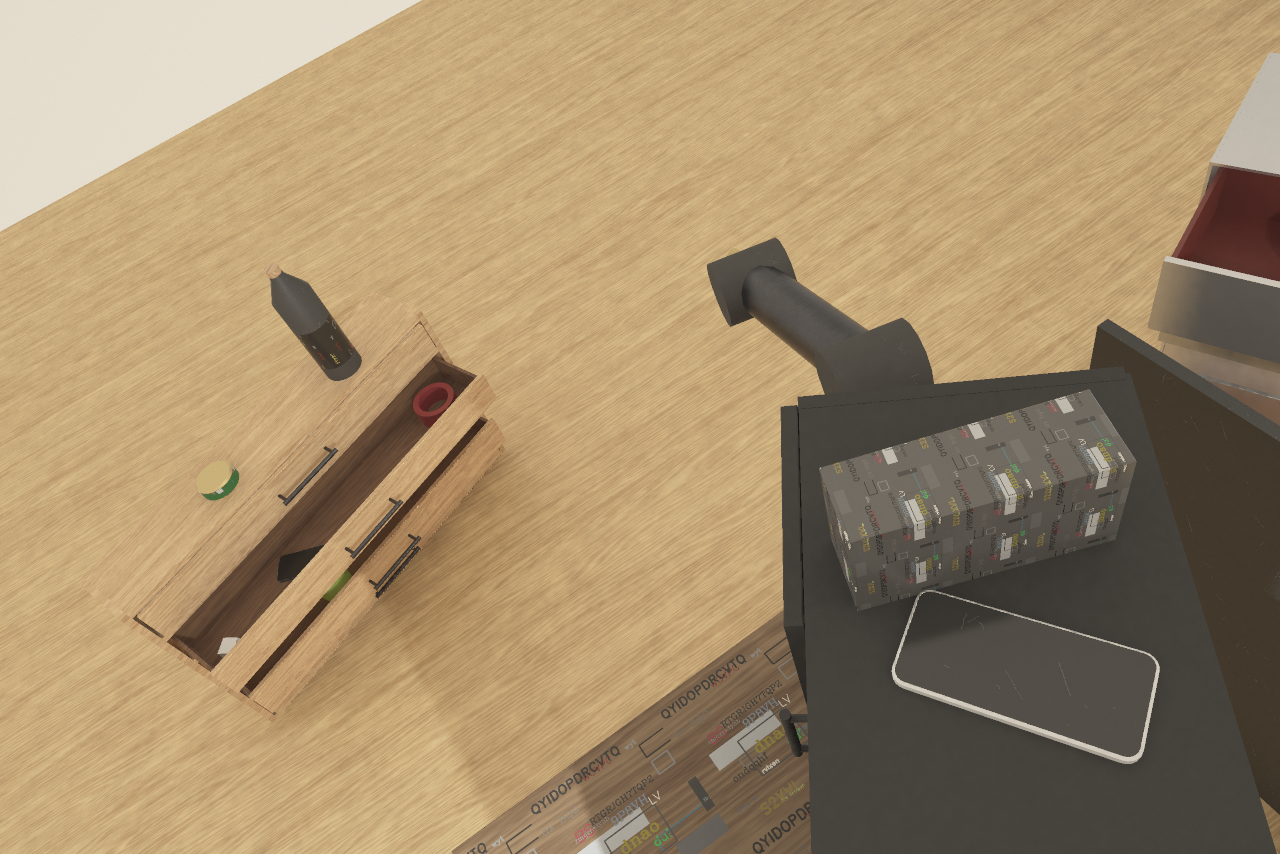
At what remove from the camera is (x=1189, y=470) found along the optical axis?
4.430 feet

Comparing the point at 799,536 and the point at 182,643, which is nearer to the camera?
the point at 799,536

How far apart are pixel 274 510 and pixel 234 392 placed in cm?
119.1

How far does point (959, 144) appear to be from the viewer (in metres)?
2.952

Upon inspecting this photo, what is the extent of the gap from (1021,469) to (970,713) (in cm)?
15.9

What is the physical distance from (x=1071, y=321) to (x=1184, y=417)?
122.7 centimetres

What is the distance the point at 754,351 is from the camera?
264.3 centimetres

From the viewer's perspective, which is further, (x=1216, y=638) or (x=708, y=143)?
(x=708, y=143)

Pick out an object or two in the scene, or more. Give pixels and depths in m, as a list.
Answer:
- box (977, 499): 0.586 m

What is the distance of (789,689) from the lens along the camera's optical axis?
4.134 ft

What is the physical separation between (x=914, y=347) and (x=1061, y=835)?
0.503 meters

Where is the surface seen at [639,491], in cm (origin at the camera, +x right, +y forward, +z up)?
(-0.1, 245.0, -16.7)

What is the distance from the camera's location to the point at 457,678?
2.250 metres

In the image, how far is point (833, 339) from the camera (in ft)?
3.279

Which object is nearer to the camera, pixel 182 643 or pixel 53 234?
pixel 182 643

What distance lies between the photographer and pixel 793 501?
0.730 meters

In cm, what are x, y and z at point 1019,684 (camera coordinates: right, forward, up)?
(24.0, 59.8, -16.3)

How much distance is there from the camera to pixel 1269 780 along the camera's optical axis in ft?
5.386
